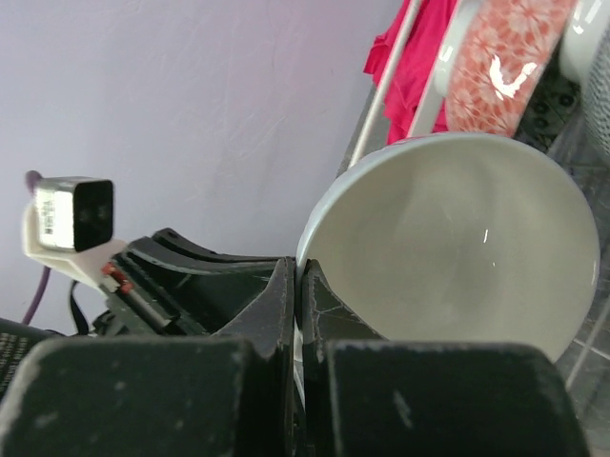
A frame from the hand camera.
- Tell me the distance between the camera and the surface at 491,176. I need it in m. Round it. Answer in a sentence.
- In camera coordinates, the surface at 491,176 has a depth of 0.14 m.
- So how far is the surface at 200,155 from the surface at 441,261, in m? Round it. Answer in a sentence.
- The straight-line distance between the surface at 200,155 and the surface at 441,261 is 0.53 m.
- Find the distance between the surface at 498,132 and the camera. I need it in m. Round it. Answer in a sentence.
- From the lens, the surface at 498,132 is about 0.15 m away.
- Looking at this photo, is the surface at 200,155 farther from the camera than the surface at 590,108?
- yes
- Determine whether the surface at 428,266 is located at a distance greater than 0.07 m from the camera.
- yes
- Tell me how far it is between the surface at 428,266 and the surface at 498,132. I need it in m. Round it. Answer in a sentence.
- The real-world distance between the surface at 428,266 and the surface at 498,132 is approximately 0.06 m.
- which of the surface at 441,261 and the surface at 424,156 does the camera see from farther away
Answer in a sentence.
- As for the surface at 441,261 and the surface at 424,156, the farther away is the surface at 441,261.
